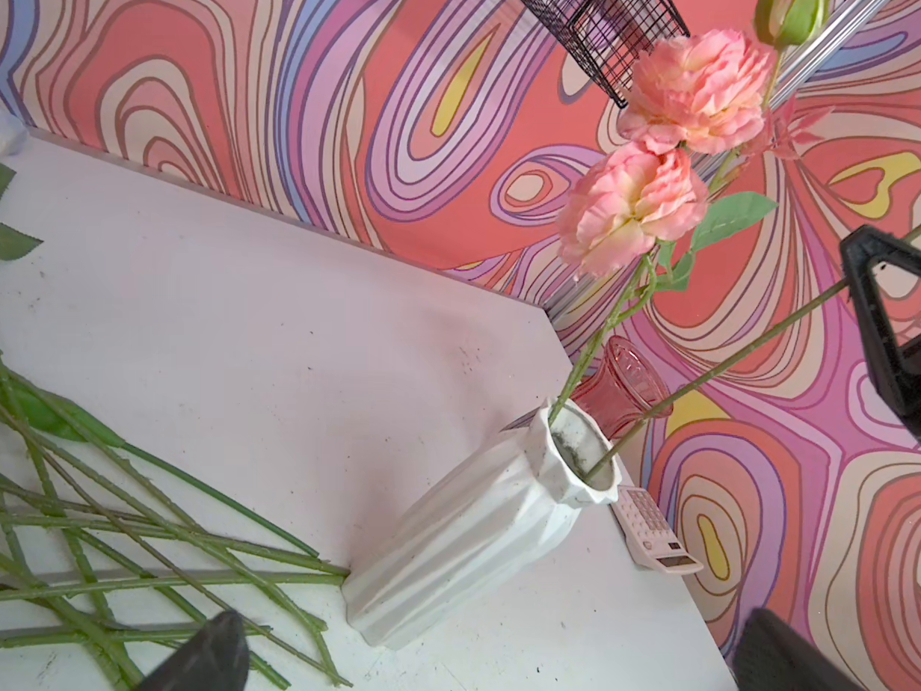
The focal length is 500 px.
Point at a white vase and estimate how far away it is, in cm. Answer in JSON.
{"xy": [499, 511], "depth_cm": 31.4}
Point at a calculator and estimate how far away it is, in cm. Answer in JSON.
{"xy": [654, 546], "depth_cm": 73.0}
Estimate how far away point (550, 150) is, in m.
0.789
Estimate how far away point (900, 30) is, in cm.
73.5
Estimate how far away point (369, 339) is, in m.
0.622
